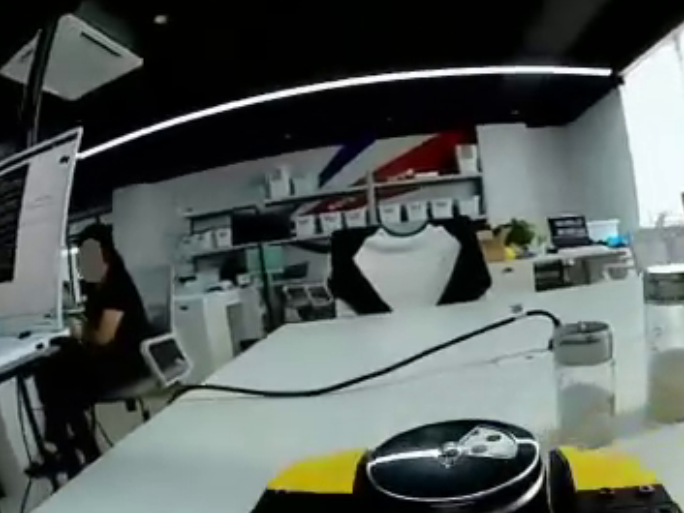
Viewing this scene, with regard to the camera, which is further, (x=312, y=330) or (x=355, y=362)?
(x=312, y=330)

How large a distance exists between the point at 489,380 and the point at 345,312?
0.748 m

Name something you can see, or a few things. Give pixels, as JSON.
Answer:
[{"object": "black cable", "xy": [378, 374]}, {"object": "monitor", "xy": [12, 229]}]

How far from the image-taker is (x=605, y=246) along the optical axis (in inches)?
105.47

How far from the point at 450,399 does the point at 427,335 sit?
33.9 centimetres

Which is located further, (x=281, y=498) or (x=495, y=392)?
(x=495, y=392)

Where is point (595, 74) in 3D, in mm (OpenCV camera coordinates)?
(2617, -2082, 3506)

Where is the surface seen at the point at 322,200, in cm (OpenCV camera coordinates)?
(-27.0, -72.8, 534.4)

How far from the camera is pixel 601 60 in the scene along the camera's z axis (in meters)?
3.241

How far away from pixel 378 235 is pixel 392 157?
4.118 meters

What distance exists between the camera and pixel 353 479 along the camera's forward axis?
8.4 cm

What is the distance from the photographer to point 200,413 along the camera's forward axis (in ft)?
1.513

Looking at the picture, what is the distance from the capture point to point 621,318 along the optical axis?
57.1 cm

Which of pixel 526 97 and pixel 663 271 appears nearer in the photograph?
pixel 663 271

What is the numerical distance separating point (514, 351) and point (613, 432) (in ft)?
0.940

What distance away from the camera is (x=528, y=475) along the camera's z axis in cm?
7.2

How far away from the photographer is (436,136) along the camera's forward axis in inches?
198.93

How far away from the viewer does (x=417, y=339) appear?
713 millimetres
